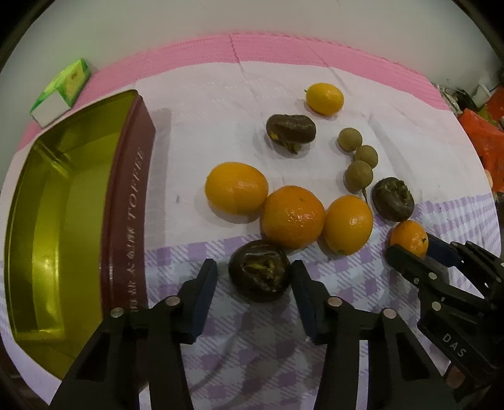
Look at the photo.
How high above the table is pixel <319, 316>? 53mm
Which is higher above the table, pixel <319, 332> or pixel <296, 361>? pixel <319, 332>
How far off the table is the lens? 131mm
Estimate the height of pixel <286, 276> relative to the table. 17mm
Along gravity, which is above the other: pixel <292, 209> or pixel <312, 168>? pixel <292, 209>
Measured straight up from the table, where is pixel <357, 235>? 28mm
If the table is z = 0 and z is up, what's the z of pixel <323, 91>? 28mm
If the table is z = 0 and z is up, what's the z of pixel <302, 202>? 31mm
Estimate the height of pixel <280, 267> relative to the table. 18mm
